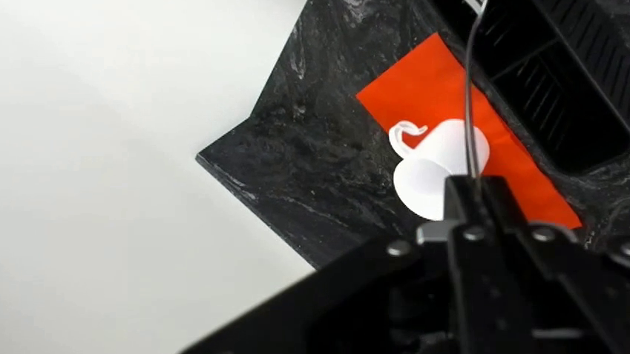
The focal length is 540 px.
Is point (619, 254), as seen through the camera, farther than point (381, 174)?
No

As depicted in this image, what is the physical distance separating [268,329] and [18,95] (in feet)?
2.092

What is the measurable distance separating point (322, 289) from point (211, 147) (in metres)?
0.576

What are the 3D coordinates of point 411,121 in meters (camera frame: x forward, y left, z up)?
(0.570, -0.103, 0.059)

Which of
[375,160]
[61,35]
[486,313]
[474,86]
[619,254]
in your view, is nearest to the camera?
[486,313]

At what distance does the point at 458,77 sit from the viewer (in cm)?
51.1

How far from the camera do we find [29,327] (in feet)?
2.195

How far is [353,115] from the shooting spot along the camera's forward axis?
0.618 metres

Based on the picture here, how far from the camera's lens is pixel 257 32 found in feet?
2.132

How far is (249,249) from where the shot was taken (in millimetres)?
665

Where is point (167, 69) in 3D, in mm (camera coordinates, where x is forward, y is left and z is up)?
(724, 188, 139)

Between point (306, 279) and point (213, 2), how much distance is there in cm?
61.6

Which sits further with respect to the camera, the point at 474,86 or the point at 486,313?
the point at 474,86

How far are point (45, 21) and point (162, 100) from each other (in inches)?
6.12

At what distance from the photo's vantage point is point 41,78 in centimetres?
65.5

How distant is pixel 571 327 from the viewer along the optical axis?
0.096 meters

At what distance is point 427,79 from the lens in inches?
20.96

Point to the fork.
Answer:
(469,72)
